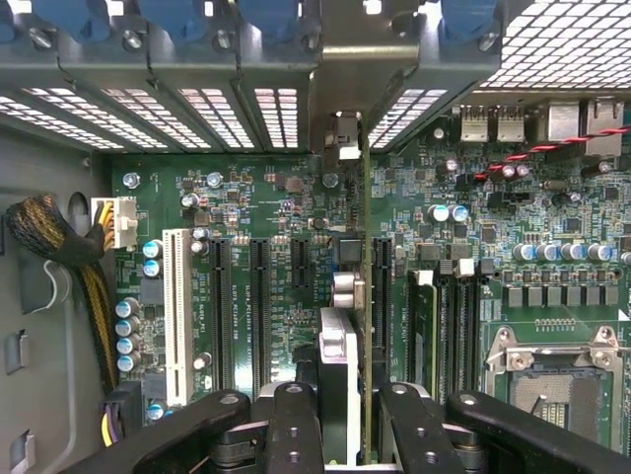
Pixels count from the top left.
What's nearer the camera in this picture, the spot at (63, 164) or the spot at (441, 186)?
the spot at (63, 164)

How far back from the lens is the glossy green motherboard at (267, 197)? Use centimeters.
approximately 20 centimetres

How far from the camera would you say the spot at (237, 296) is? Use centimeters.
approximately 20 centimetres

What's the range from the camera to the spot at (161, 276)? Use centimeters.
approximately 19 centimetres

depth of the spot at (191, 326)
Use centimeters.
approximately 20 centimetres

Where along the depth axis is the spot at (323, 200), counting from the camera? Use centimeters.
approximately 20 centimetres

How far away from the viewer does the spot at (136, 164) sit? Use centimeters.
approximately 20 centimetres

So how far is the spot at (63, 164) from the glossy green motherboard at (267, 197)? Use centimeters.
approximately 9 centimetres

